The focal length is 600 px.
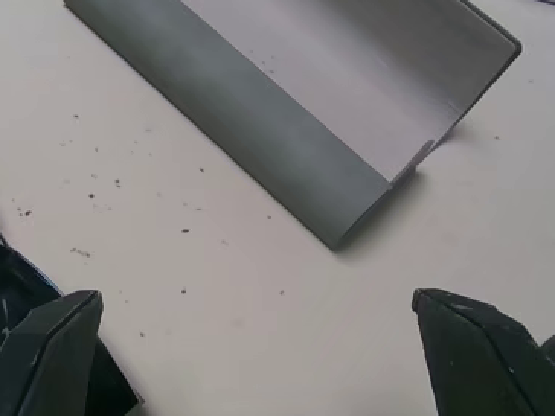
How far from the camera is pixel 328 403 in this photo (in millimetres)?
196

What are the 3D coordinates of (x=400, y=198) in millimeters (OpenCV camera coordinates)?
(48, -3, 246)

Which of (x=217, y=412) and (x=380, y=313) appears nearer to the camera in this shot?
(x=217, y=412)

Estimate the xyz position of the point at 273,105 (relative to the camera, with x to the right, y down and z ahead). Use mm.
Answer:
(-2, -35, 216)

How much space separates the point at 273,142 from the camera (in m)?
0.219

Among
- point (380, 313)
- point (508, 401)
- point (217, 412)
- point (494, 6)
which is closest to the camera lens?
point (508, 401)

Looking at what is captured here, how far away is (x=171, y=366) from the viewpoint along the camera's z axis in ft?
0.609

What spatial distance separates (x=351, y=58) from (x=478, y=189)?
0.076 m

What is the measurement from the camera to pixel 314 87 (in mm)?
256

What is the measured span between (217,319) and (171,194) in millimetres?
49

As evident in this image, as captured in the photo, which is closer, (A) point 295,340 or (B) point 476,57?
(A) point 295,340

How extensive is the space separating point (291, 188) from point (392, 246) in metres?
0.045

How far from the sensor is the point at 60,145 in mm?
212

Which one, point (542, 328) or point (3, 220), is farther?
point (542, 328)

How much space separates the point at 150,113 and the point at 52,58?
44 millimetres

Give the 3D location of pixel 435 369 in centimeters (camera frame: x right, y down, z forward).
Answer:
(3.0, 3.1, 11.8)

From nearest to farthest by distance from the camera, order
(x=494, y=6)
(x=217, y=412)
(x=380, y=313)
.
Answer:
(x=217, y=412) < (x=380, y=313) < (x=494, y=6)

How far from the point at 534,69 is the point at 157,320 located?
0.724 feet

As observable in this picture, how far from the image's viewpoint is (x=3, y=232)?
190 mm

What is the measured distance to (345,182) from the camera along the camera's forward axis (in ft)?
0.689

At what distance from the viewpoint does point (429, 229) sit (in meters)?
0.243

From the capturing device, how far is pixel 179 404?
181mm

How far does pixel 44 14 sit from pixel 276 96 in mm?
103
